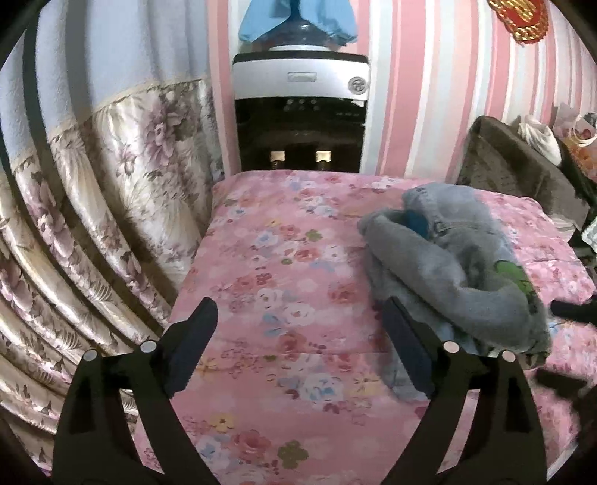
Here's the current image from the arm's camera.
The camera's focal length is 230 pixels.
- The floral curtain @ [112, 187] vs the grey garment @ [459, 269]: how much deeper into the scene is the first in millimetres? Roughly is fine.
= 127
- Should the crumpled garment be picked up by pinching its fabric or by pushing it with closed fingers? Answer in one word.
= Pinching
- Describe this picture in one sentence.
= A black gripper reaches over a pink flowered cloth with a crumpled blue-grey garment on it, with a curtain to the left and a striped wall behind.
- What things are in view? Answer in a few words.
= Garment, floral bedspread, curtain, water dispenser-like appliance, striped wall, red and gold ornament
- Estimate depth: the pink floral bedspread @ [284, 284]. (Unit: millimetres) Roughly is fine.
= 291
